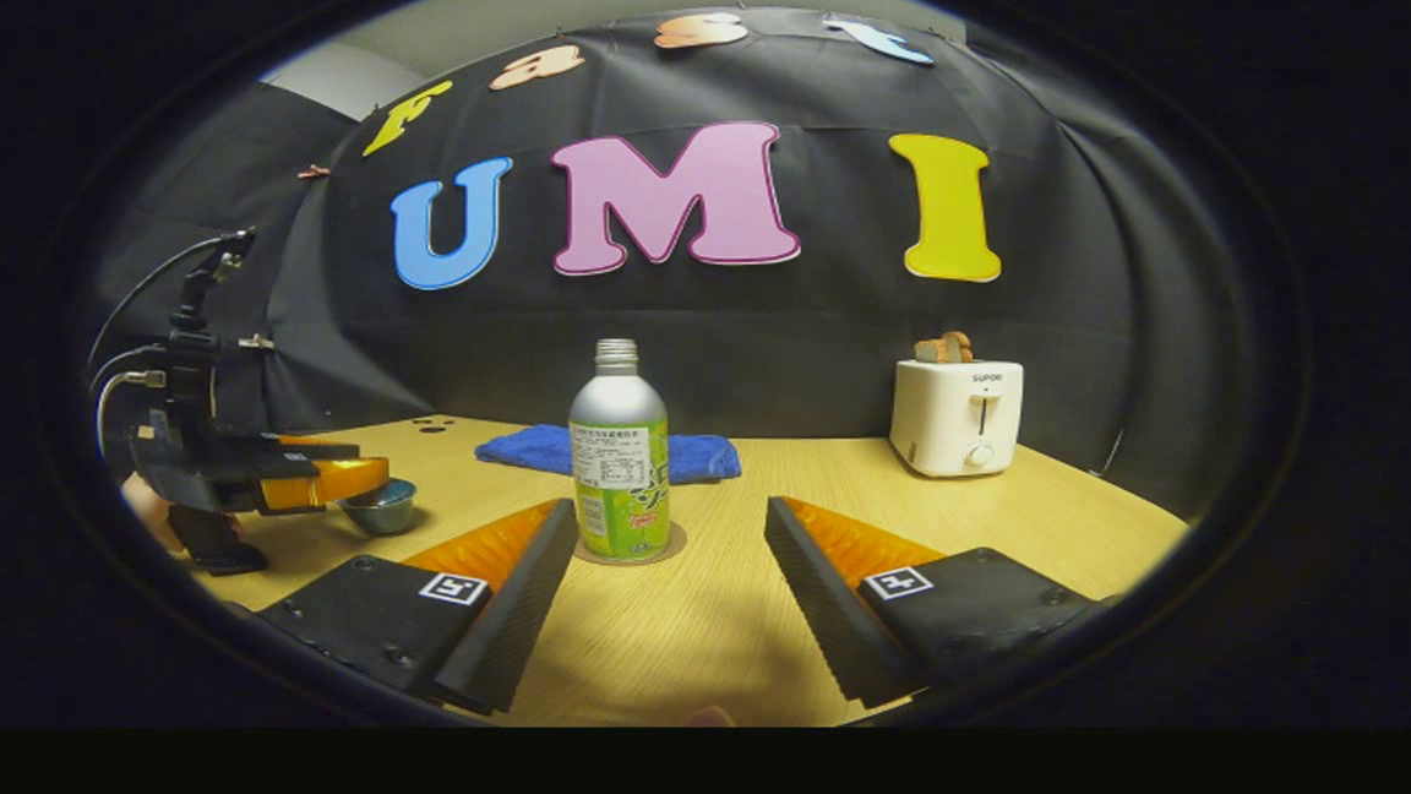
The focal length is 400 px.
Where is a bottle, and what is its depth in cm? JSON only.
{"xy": [617, 406], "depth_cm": 24.6}
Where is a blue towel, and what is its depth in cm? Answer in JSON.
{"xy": [698, 452], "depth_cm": 47.5}
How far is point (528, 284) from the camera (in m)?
0.638
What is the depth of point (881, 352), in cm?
49.6
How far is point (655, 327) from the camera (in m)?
0.588
